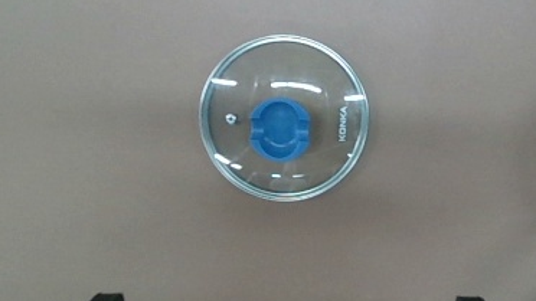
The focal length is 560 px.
(1) Tell me if the lid at pixel (283, 102) would slide into a 300 millimeters opening without touching the sides. True or false?
Solution: True
